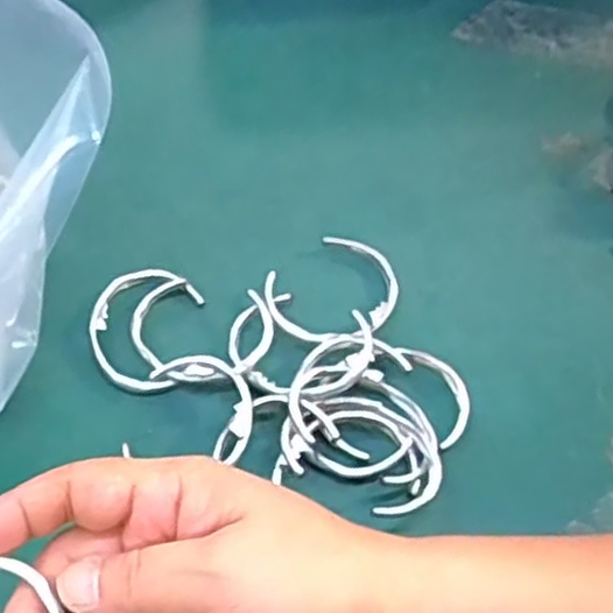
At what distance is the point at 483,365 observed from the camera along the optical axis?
1.291 feet

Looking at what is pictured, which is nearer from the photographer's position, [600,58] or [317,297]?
[317,297]

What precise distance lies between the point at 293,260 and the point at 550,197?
14.2 cm

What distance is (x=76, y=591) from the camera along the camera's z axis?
0.748ft

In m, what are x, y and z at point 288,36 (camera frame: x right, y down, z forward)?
(-0.015, -0.162, 0.523)

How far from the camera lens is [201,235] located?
0.429 metres

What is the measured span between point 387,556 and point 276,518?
0.117ft

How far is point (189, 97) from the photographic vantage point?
0.492m

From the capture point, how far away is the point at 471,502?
36.0 centimetres

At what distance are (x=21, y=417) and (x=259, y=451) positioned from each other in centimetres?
11.4

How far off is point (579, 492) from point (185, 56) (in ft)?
1.100

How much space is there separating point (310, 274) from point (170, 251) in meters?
0.074

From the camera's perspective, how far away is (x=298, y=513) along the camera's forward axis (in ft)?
0.774

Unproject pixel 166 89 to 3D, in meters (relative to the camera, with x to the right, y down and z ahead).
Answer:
(-0.086, -0.129, 0.495)

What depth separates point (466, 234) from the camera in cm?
44.0

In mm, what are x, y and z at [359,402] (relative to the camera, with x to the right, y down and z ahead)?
(22, 44, 368)

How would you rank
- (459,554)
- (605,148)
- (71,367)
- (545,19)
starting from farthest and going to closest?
(545,19) → (605,148) → (71,367) → (459,554)

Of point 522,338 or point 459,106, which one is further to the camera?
point 459,106

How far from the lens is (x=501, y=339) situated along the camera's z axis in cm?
40.2

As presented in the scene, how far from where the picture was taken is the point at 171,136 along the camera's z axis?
472 millimetres

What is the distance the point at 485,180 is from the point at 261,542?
29.4cm

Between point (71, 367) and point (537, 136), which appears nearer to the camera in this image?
point (71, 367)

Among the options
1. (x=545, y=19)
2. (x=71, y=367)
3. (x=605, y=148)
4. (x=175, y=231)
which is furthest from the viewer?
(x=545, y=19)
